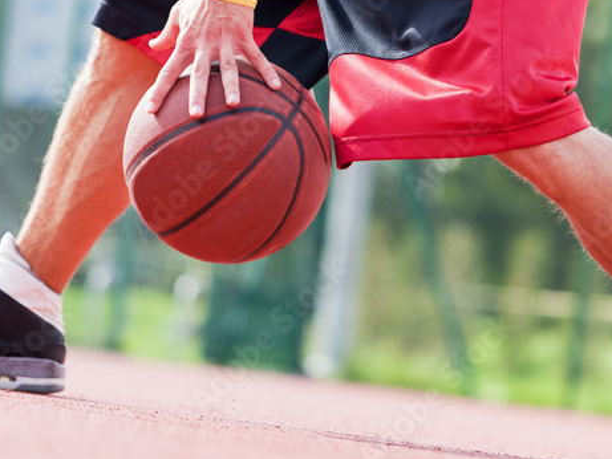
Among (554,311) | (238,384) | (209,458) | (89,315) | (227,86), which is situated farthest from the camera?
(554,311)

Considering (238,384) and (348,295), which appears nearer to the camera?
(238,384)

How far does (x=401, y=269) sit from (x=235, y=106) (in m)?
7.75

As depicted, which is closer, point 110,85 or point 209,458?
point 209,458

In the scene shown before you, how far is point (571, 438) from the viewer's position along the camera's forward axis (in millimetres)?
4484

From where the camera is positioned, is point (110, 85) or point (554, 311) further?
point (554, 311)

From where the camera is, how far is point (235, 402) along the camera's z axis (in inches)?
179

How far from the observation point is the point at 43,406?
2.27m

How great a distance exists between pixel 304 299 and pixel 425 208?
1.41m

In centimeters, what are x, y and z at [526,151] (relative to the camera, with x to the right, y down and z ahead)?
(41, -14, 228)

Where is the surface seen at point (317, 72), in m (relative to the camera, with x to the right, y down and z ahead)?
(0.03, -0.35, 2.76)

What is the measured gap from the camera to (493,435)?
404 centimetres

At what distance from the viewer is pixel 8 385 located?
281 cm

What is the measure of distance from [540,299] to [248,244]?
11043 millimetres

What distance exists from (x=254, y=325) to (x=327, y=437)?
5372 mm

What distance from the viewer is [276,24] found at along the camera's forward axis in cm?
271

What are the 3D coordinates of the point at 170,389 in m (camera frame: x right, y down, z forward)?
(-0.52, 0.61, 4.81)

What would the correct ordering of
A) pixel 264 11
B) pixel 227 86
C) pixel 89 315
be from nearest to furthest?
pixel 227 86 → pixel 264 11 → pixel 89 315

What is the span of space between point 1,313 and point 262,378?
4.26 meters

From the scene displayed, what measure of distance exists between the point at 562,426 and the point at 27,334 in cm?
334

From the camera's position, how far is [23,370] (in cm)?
281

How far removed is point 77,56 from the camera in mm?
8009

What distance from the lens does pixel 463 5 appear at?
226 centimetres
